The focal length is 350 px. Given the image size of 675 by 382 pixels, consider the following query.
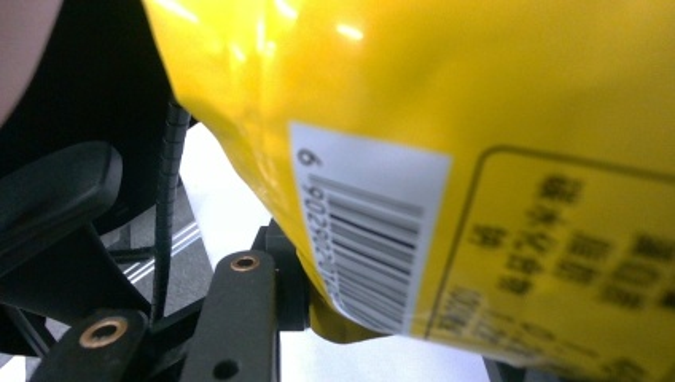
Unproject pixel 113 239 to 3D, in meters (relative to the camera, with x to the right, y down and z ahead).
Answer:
(-0.922, 0.202, 1.421)

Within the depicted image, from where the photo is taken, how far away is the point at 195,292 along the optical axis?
1172 millimetres

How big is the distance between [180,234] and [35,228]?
120.8 centimetres

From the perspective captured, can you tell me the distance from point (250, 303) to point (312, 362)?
14.7 centimetres

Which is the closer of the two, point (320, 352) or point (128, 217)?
point (320, 352)

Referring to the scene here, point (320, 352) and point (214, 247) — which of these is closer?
point (320, 352)

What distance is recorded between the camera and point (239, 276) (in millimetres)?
84

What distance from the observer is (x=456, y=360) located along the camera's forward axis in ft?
0.574

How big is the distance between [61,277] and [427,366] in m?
0.254

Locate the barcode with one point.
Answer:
(370, 247)

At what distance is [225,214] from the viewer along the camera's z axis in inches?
11.83

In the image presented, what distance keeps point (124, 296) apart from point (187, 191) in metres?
0.107

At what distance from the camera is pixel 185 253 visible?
128.8 centimetres

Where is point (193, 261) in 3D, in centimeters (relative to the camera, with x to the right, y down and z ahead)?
(-52.0, 25.9, 125.2)

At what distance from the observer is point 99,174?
0.216 meters

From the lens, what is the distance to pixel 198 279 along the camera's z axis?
120.2 cm

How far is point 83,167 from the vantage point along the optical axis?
0.220m

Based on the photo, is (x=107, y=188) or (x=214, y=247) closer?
(x=107, y=188)
